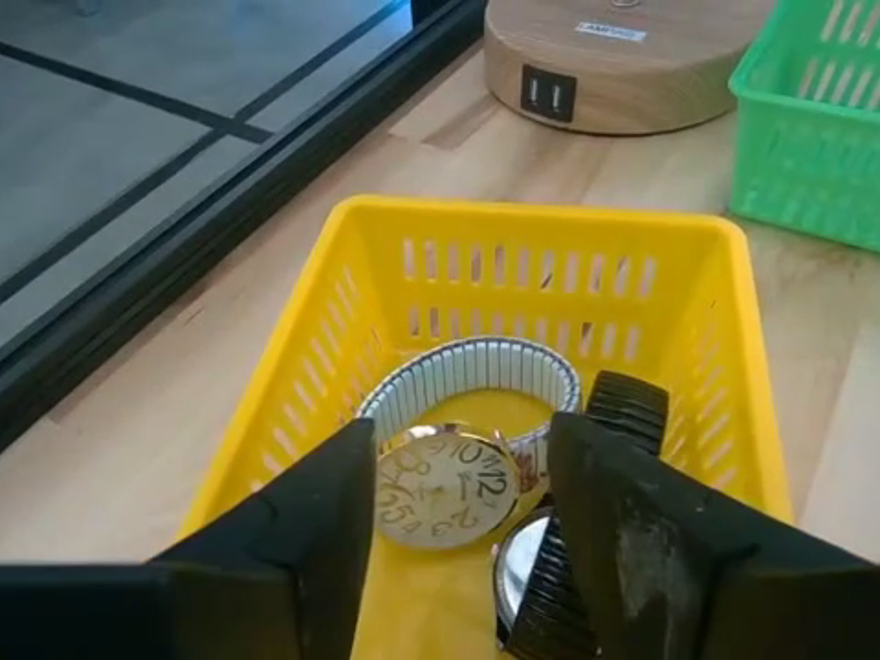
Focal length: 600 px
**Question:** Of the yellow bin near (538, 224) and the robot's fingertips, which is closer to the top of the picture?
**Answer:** the yellow bin near (538, 224)

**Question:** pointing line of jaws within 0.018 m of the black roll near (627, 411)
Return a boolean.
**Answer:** false

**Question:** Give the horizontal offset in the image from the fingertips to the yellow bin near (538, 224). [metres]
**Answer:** right: 0.024

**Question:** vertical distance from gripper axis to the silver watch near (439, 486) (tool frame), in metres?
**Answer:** down: 0.031

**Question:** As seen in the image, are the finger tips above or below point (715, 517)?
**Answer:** above

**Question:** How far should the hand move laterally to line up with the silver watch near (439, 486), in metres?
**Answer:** left: 0.004

